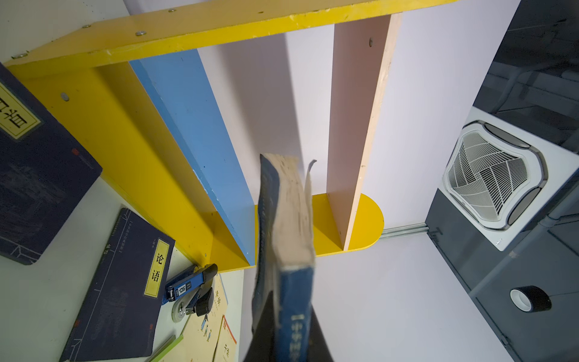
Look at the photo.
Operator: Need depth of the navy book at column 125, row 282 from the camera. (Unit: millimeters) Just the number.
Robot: 315
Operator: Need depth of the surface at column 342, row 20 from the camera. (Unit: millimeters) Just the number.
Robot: 204
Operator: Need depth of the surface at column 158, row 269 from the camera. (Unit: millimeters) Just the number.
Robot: 388
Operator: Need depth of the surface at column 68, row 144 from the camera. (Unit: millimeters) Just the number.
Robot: 258
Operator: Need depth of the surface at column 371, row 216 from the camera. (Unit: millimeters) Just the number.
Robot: 601
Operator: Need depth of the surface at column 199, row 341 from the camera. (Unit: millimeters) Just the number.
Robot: 517
